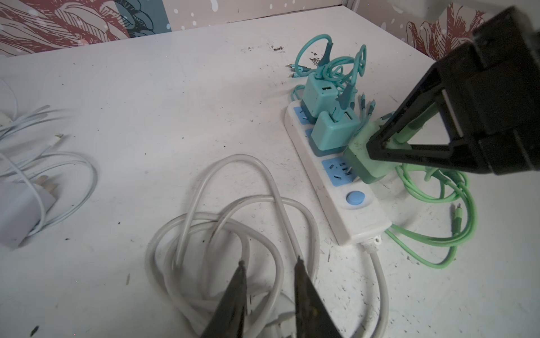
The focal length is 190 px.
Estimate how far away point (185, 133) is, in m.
0.264
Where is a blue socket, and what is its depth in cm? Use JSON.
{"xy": [339, 172], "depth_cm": 21.5}
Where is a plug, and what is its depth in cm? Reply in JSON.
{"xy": [364, 164], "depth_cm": 18.1}
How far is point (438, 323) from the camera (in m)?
0.173
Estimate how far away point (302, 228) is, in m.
0.207
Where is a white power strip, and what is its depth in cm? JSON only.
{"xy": [359, 216], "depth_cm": 19.2}
